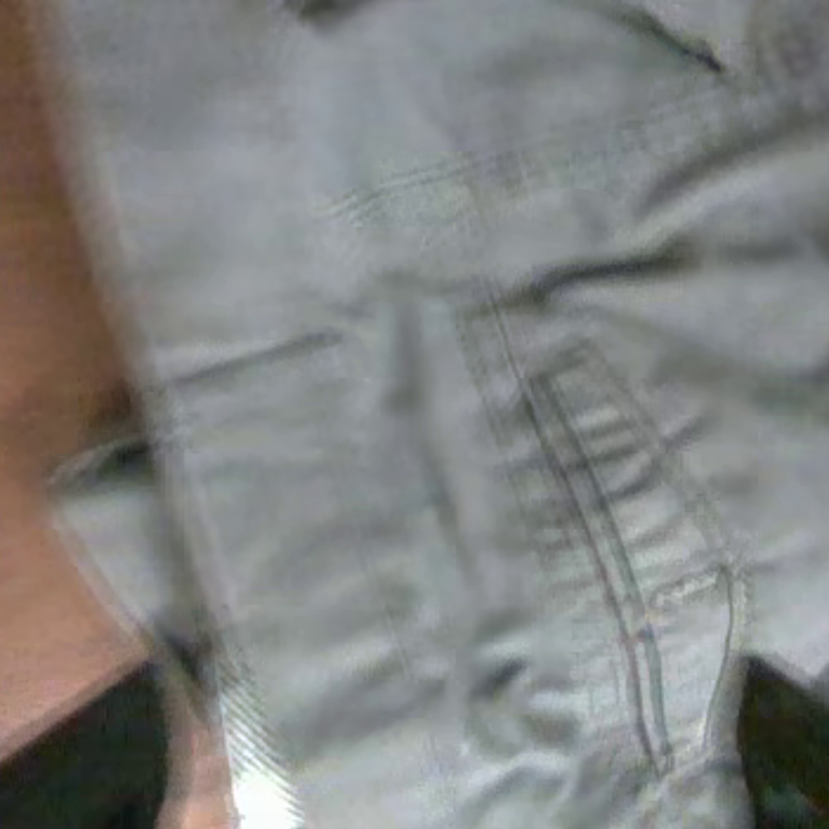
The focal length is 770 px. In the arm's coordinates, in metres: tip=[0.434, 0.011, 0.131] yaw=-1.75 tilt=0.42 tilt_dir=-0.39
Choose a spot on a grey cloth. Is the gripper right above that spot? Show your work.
Grey cloth: at (662, 364)
Going straight down, the gripper lands at: (411, 516)
Error right in the image ≈ 0.080 m
Error up in the image ≈ 0.048 m
Image right, in the arm's axes = (cos(yaw), sin(yaw)) = (cos(-1.75), sin(-1.75)) = (-0.178, -0.984)
Image up, in the arm's axes = (-sin(yaw), cos(yaw)) = (0.984, -0.178)
Move = error right × image right + error up × image up = 0.080 × (-0.178, -0.984) + 0.048 × (0.984, -0.178) = (0.033, -0.087) m
Goal = tip + move = (0.434, 0.011) + (0.033, -0.087) = (0.467, -0.076) m
Length of the move = √(0.033² + (-0.087)²) = 0.093 m
Lined up (within 0.02 m)? 0.093 ≥ 0.02, so no
